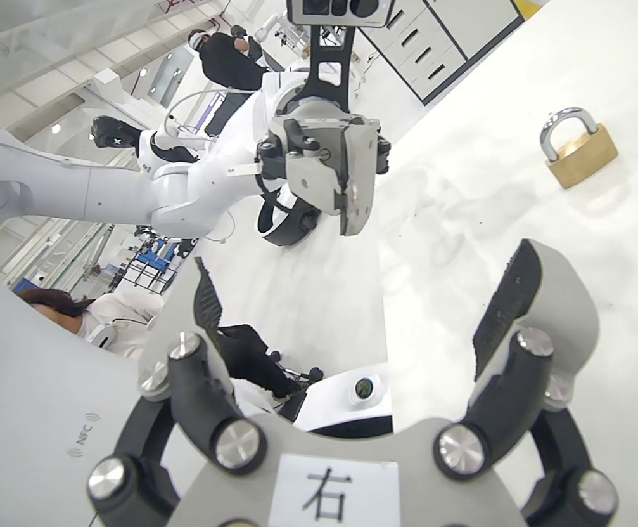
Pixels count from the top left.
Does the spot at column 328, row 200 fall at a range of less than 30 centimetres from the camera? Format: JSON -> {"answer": true}
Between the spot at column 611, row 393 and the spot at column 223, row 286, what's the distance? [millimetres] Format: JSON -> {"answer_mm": 3553}
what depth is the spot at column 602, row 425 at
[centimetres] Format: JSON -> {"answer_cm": 15.1}
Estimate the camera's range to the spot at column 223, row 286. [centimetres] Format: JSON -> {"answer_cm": 349.8}
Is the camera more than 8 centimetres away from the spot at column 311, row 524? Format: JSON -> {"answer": false}
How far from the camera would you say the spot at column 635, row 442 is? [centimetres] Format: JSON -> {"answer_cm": 13.6}
